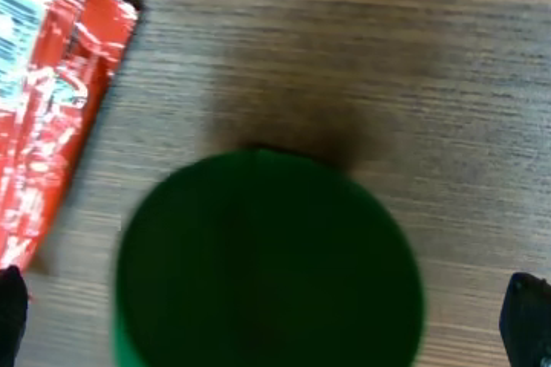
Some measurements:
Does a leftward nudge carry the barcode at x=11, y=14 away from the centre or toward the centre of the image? Away from the centre
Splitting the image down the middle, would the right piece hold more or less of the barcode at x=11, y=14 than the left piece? Less
